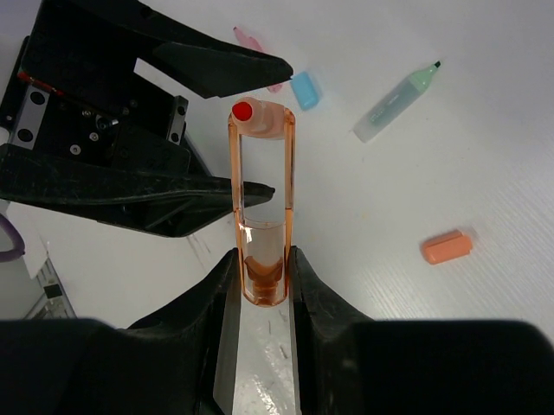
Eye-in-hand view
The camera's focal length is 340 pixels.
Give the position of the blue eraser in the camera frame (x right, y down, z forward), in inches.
(1.1, -5.6, 15.7)
